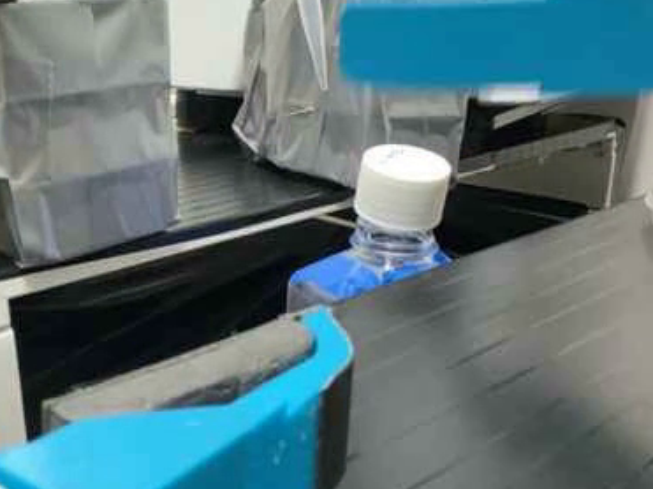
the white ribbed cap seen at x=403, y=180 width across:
3.8 cm
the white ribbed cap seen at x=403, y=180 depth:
32.7 cm
